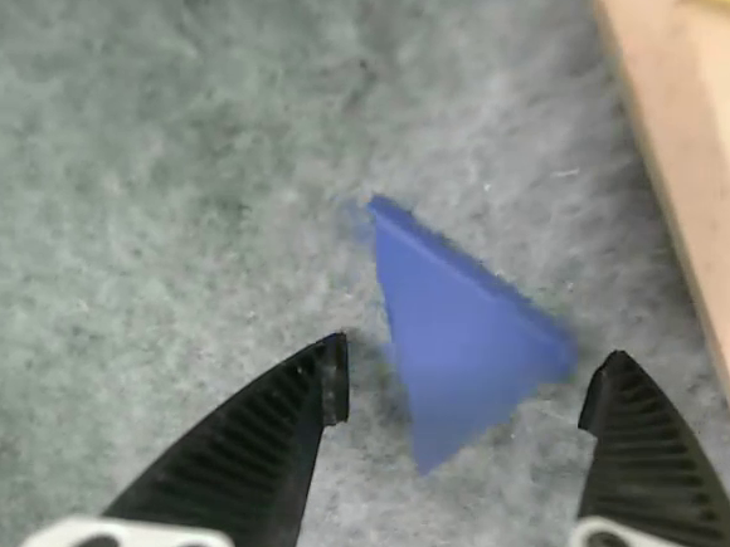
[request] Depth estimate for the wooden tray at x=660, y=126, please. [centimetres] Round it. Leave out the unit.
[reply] 9
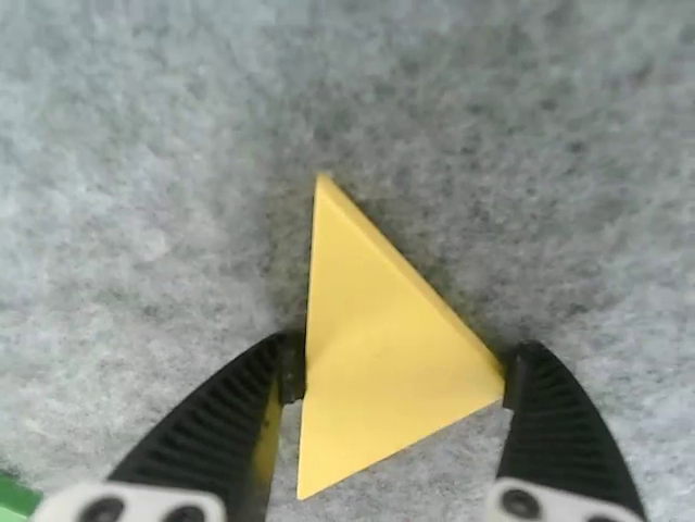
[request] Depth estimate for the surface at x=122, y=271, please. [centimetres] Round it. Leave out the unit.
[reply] 11
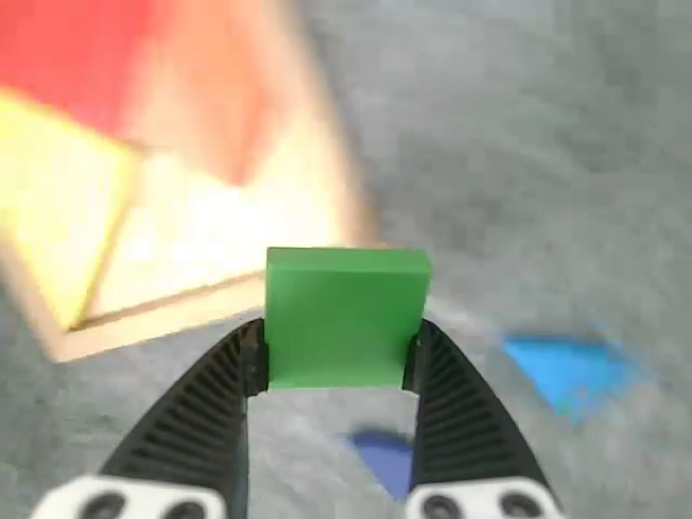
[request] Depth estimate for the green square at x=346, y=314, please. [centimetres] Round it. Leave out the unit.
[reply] 11
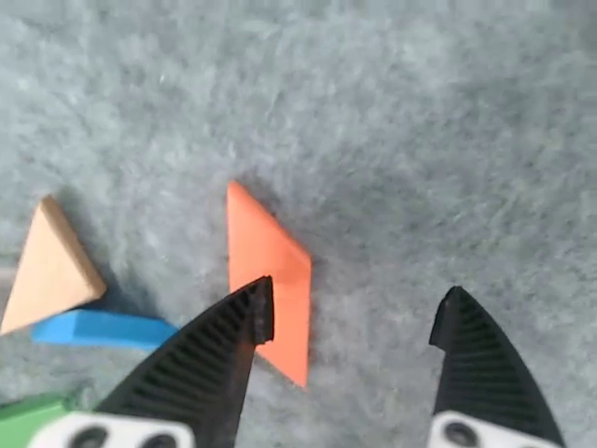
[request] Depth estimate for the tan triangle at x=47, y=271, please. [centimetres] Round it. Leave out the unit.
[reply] 13
